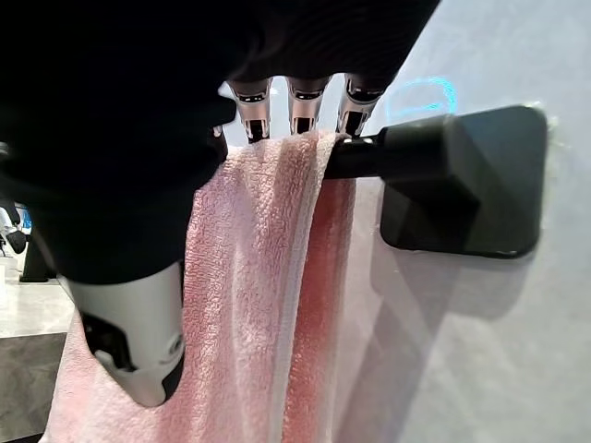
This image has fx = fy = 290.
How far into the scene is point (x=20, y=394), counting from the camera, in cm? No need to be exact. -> 38 cm
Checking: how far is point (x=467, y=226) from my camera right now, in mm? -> 166 mm
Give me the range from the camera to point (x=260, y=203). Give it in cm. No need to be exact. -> 13 cm
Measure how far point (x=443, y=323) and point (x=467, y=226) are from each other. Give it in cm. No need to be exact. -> 6 cm
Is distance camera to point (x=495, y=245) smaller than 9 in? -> yes
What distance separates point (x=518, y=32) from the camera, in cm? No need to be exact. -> 19 cm
